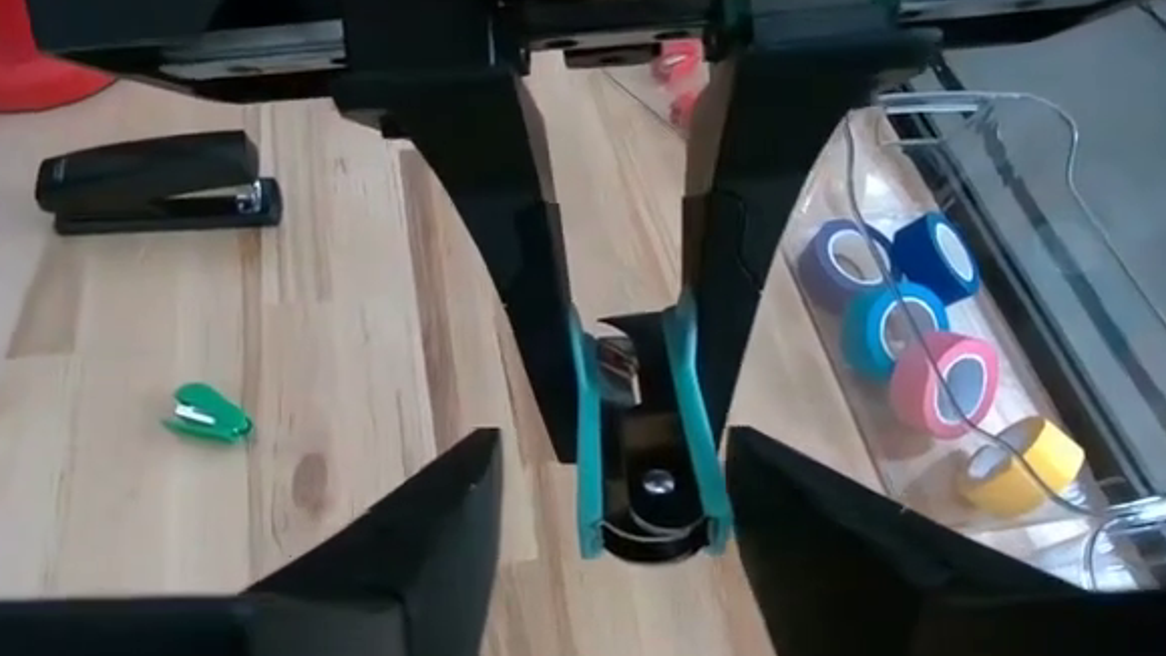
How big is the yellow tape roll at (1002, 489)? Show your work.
Actual size: about 5.9 cm
Edge pixels: (981, 510), (1061, 431)
Apparent size = sqrt((1061 - 981)^2 + (510 - 431)^2) = 112 px
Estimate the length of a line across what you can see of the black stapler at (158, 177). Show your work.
Actual size: about 5.4 cm
Edge pixels: (156, 140), (161, 231)
Apparent size = sqrt((161 - 156)^2 + (231 - 140)^2) = 91 px
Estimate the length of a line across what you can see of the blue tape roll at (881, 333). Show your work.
Actual size: about 6.4 cm
Edge pixels: (847, 358), (929, 290)
Apparent size = sqrt((929 - 847)^2 + (358 - 290)^2) = 107 px
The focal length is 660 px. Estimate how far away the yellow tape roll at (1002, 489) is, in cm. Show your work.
Distance = focal length * actual size / apparent size = 660 * 5.9 / 112 = 34.8 cm
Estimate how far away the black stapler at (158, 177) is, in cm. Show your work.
Distance = focal length * actual size / apparent size = 660 * 5.4 / 91 = 39.2 cm
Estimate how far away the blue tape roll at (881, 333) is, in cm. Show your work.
Distance = focal length * actual size / apparent size = 660 * 6.4 / 107 = 39.5 cm
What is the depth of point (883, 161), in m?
0.530
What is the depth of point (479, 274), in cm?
41.5
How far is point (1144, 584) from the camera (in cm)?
38.6
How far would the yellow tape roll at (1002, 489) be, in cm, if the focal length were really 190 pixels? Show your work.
Distance = focal length * actual size / apparent size = 190 * 5.9 / 112 = 10.0 cm
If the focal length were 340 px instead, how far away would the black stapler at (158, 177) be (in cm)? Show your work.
Distance = focal length * actual size / apparent size = 340 * 5.4 / 91 = 20.2 cm
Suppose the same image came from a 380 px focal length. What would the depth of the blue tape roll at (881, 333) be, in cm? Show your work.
Distance = focal length * actual size / apparent size = 380 * 6.4 / 107 = 22.7 cm
